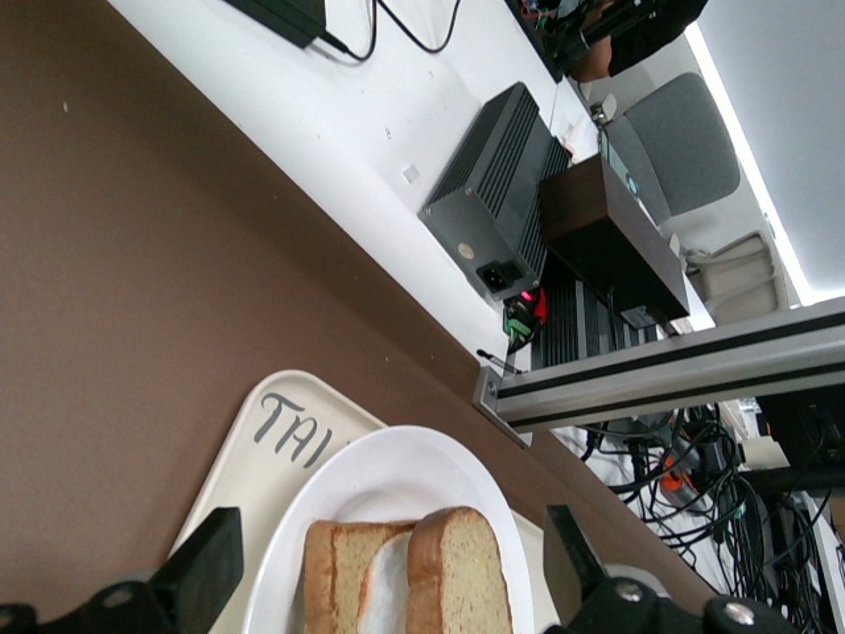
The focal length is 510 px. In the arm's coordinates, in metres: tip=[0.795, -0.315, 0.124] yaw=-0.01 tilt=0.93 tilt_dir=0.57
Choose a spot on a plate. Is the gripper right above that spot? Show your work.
Plate: at (400, 472)
Going straight down, the gripper lands at: (207, 519)
Error right in the picture ≈ 0.115 m
Error up in the picture ≈ 0.026 m
Picture right, in the arm's axes = (cos(yaw), sin(yaw)) = (cos(-0.01), sin(-0.01)) = (1.000, -0.010)
Picture up, in the arm's axes = (-sin(yaw), cos(yaw)) = (0.010, 1.000)
Move = error right × picture right + error up × picture up = 0.115 × (1.000, -0.010) + 0.026 × (0.010, 1.000) = (0.115, 0.025) m
Goal = tip + move = (0.795, -0.315) + (0.115, 0.025) = (0.910, -0.290) m
Distance to move = √(0.115² + 0.025²) = 0.118 m
Lined up (within 0.02 m)? 0.118 ≥ 0.02, so no
